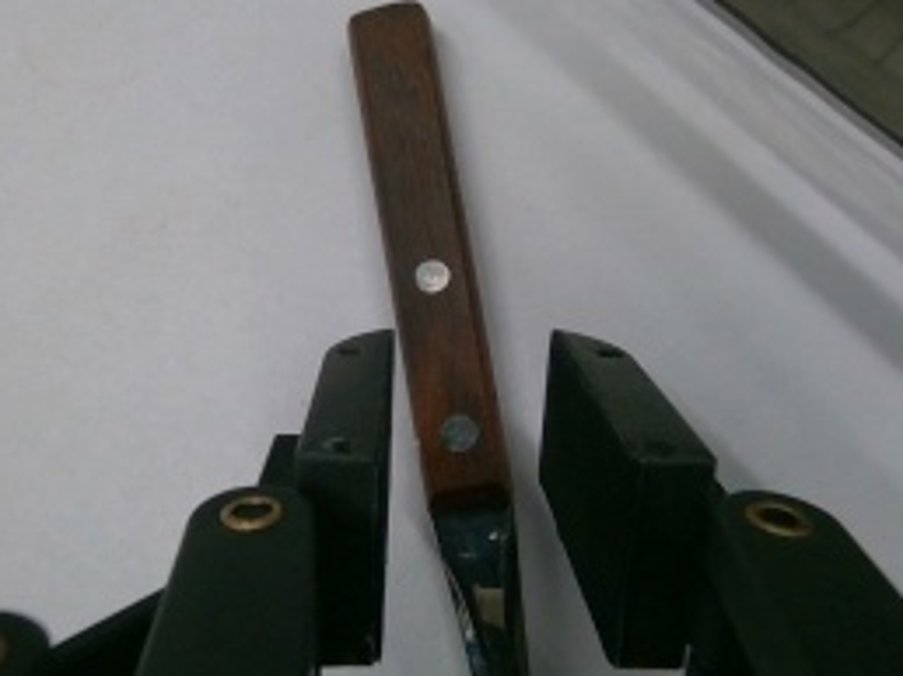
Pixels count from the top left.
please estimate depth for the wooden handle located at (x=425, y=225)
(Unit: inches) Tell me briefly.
Roughly 4.5 inches.

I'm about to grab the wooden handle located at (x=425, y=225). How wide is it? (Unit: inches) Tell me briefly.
I'd estimate 0.4 inches.

